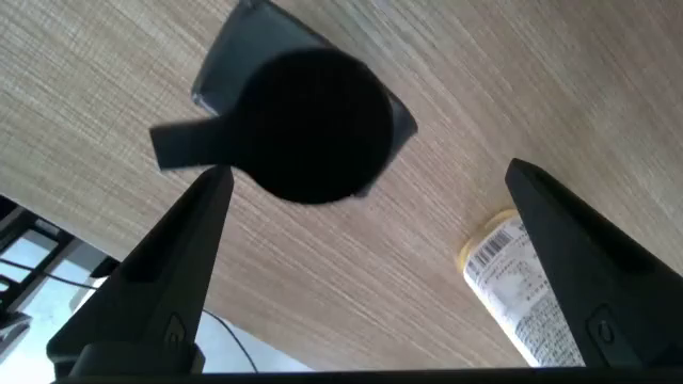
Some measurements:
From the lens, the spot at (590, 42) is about 201 millimeters away.
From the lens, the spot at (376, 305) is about 239 millimeters away.
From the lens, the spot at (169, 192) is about 199 millimeters away.
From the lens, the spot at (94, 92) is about 178 millimeters away.
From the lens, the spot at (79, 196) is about 193 millimeters away.
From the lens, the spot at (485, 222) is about 229 millimeters away.
